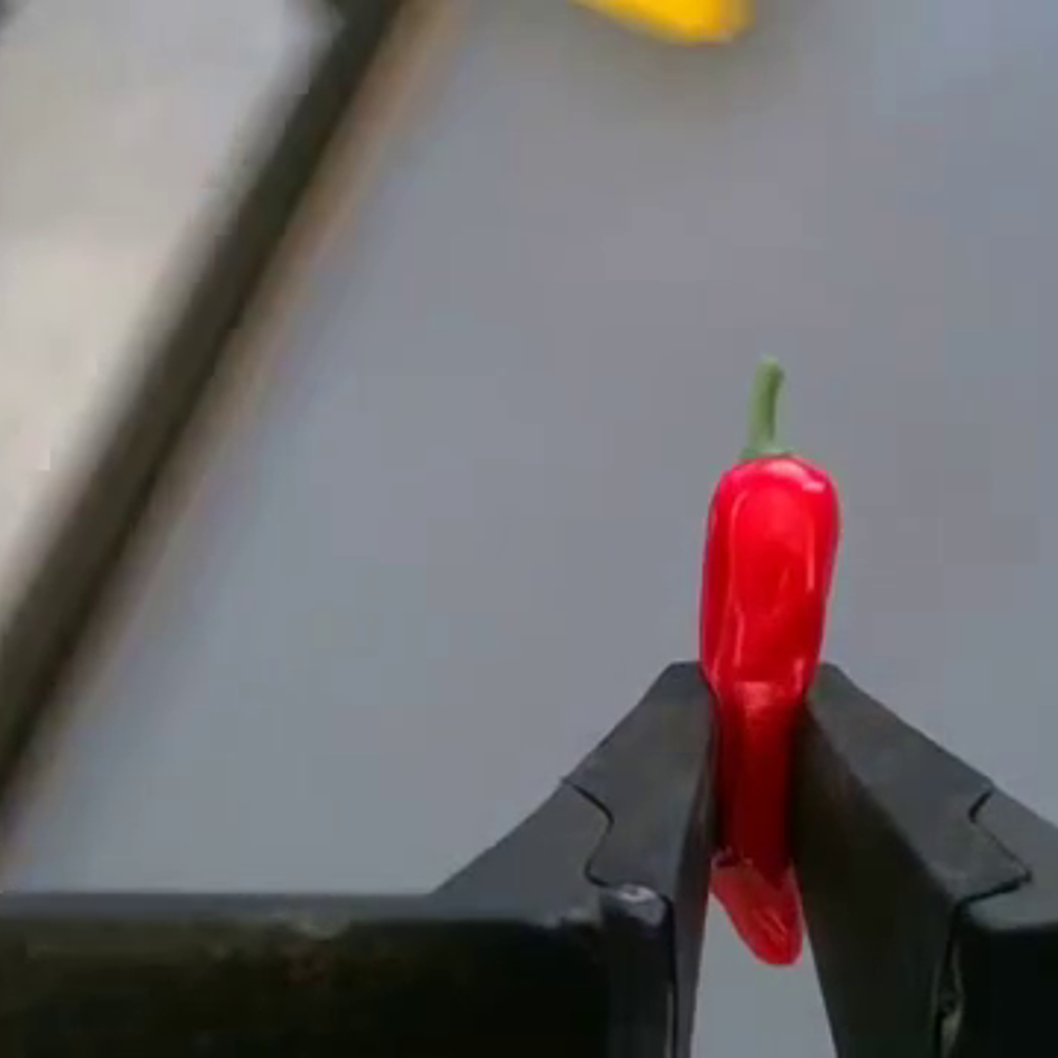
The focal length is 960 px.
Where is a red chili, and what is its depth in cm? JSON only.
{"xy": [774, 498], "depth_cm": 9.3}
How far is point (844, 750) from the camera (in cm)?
8.0
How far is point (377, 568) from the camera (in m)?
0.27
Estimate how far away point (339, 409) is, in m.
0.28
